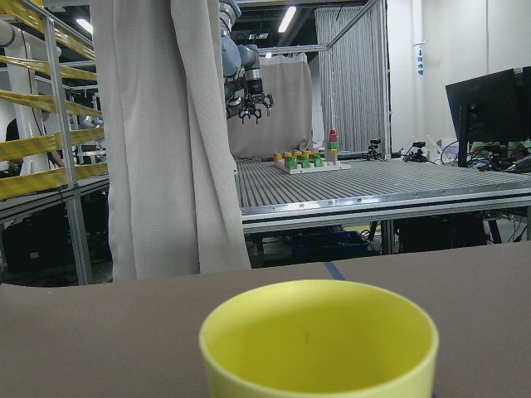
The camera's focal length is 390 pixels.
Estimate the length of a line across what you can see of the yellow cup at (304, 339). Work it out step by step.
Actual size ≈ 8.2 cm
Endpoints: (199, 339), (437, 339)
Size in pixels = 437 − 199 = 238 px
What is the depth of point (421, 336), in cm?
13.5
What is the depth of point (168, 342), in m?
0.297
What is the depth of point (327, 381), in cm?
16.5
